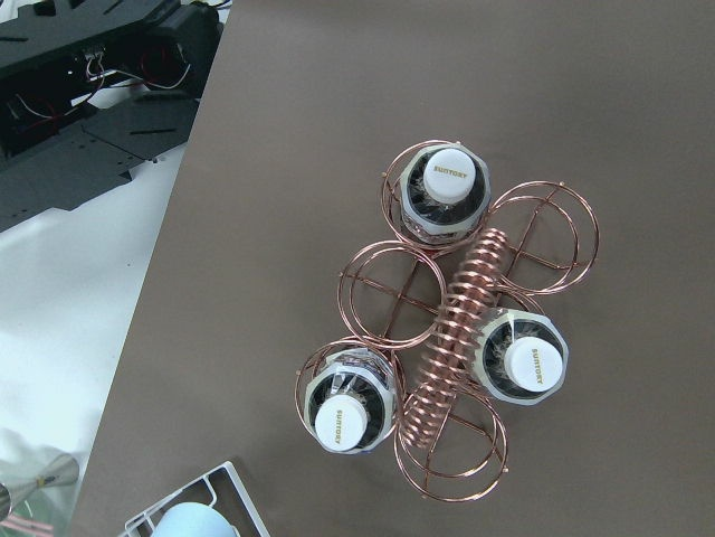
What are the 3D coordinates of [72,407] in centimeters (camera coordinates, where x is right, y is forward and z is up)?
(-33.2, 60.3, -15.8)

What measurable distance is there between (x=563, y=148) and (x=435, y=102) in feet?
0.399

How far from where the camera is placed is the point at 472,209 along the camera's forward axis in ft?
1.153

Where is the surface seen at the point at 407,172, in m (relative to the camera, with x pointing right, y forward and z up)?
(0.034, 0.355, 0.067)

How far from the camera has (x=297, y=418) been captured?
48.0 cm

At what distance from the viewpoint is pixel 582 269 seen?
0.456 meters

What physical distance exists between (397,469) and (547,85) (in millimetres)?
370

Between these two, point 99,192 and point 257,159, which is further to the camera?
point 99,192

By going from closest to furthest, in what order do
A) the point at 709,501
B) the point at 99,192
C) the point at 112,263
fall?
the point at 709,501
the point at 99,192
the point at 112,263

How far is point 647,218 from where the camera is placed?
1.480ft

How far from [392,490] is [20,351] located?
467 mm

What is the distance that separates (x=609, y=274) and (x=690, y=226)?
0.080 meters

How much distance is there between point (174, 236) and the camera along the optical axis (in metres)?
0.499

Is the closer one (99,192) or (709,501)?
(709,501)

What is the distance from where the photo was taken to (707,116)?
0.448 meters

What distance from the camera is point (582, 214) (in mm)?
458

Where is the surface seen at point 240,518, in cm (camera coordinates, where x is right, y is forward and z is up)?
(-10.8, 47.9, -22.7)

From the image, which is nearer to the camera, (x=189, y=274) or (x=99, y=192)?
(x=189, y=274)

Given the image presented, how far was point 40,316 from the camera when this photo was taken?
0.613 metres

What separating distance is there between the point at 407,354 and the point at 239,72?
0.310 meters

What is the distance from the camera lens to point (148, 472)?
1.621 ft

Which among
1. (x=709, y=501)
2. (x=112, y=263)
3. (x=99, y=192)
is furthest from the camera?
(x=112, y=263)

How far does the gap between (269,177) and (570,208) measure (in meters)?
0.275
